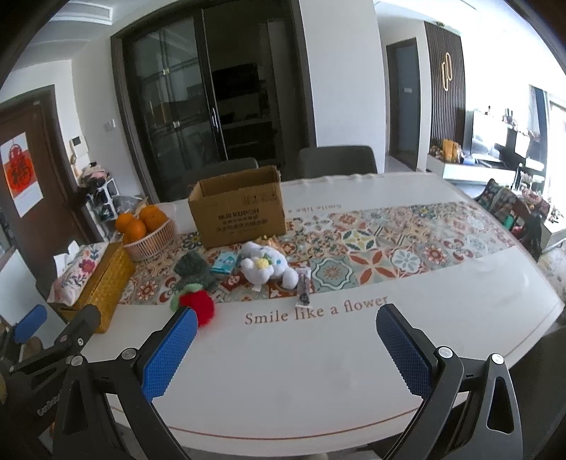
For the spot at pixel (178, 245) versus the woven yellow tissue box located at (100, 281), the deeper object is the spot at pixel (178, 245).
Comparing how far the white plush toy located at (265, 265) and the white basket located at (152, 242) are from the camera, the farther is the white basket.
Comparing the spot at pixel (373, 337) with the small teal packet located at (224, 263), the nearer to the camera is the spot at pixel (373, 337).
